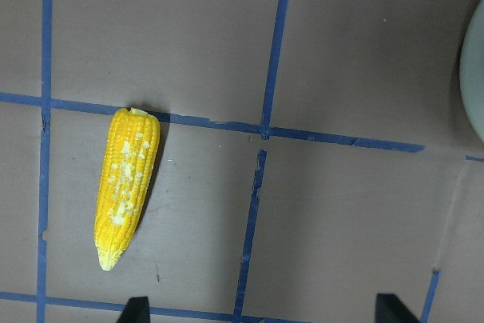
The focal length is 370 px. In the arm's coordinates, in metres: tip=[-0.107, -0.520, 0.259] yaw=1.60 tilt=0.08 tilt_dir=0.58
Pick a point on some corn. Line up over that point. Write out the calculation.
Corn: at (133, 133)
Spot straight below the gripper: (232, 178)
Error right in the image ~ -0.096 m
Error up in the image ~ 0.058 m
Image right, in the arm's axes = (cos(yaw), sin(yaw)) = (cos(1.60), sin(1.60)) = (-0.029, 1.000)
Image up, in the arm's axes = (-sin(yaw), cos(yaw)) = (-1.000, -0.029)
Move = error right * image right + error up * image up = -0.096 * (-0.029, 1.000) + 0.058 * (-1.000, -0.029) = (-0.055, -0.098) m
Goal = tip + move = (-0.107, -0.520) + (-0.055, -0.098) = (-0.162, -0.618) m
Distance to move = sqrt((-0.055)**2 + (-0.098)**2) = 0.112 m
Lined up before moving (within 0.02 m)? 0.112 >= 0.02, so no
